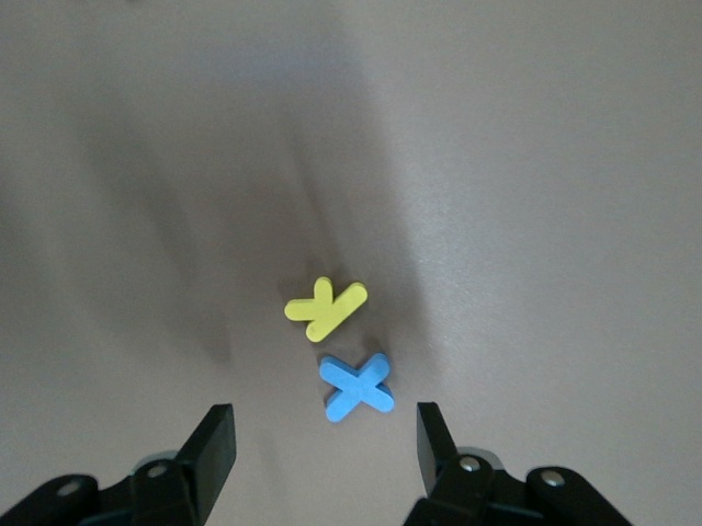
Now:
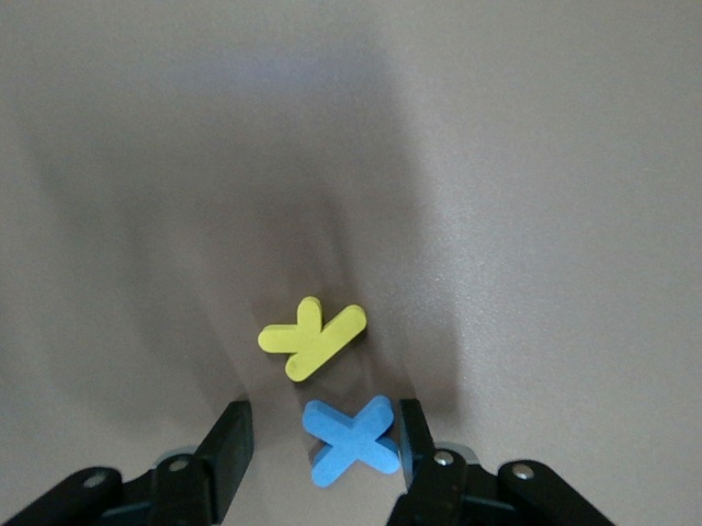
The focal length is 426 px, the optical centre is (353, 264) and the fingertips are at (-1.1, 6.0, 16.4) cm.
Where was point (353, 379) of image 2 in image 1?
[357, 339]
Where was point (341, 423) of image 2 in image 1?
[349, 373]
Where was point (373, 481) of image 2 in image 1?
[374, 418]
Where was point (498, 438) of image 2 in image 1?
[472, 383]
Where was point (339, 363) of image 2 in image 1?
[346, 327]
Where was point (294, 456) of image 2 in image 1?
[312, 398]
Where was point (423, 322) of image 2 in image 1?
[412, 294]
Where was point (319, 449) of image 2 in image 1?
[332, 394]
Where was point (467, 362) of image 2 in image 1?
[447, 324]
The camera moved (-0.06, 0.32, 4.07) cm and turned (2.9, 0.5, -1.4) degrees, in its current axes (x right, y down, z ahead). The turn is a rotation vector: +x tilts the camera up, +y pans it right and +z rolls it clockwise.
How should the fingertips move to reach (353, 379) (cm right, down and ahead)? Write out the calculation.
Same point in image 1: (357, 339)
Lens distortion: small
Corrected for the turn = (357, 339) rotated by (-2.9, -0.5, 1.4) degrees = (351, 361)
Shift in y = 361 - 379 = -18 px
Pixels from centre = 361 - 264 = 97 px
Depth = (focal length * move down - pixels from centre * move ahead) / shift = (426 * 0.32 - 97 * 4.07) / (-18) = (136.32 - 394.79) / (-18) = -258.47 / (-18) = 14.4 cm
Right of the camera = (x - centre x) * depth / focal length = (353 - 353) * 14.4 / 426 = 0.0 cm
Down from the camera = (y - centre y) * depth / focal length = (379 - 264) * 14.4 / 426 = 3.9 cm
From the fingertips = (right, down, depth) - fingertips = (0.0, 3.9, 14.4) - (-1.1, 6.0, 16.4) = (1.1, -2.1, -2.0) cm
Between the fingers? no
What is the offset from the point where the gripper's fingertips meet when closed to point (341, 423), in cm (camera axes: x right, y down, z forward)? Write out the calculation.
Same point in image 1: (349, 373)
Lens distortion: small
Corrected for the turn = (349, 373) rotated by (-2.9, -0.5, 1.4) degrees = (342, 396)
Shift in y = 396 - 423 = -27 px
Pixels from centre = 396 - 264 = 132 px
Depth = (focal length * move down - pixels from centre * move ahead) / shift = (426 * 0.32 - 132 * 4.07) / (-27) = (136.32 - 537.24) / (-27) = -400.92 / (-27) = 14.8 cm
Right of the camera = (x - centre x) * depth / focal length = (341 - 353) * 14.8 / 426 = -0.4 cm
Down from the camera = (y - centre y) * depth / focal length = (423 - 264) * 14.8 / 426 = 5.5 cm
From the fingertips = (right, down, depth) - fingertips = (-0.4, 5.5, 14.8) - (-1.1, 6.0, 16.4) = (0.7, -0.5, -1.6) cm
Between the fingers? yes
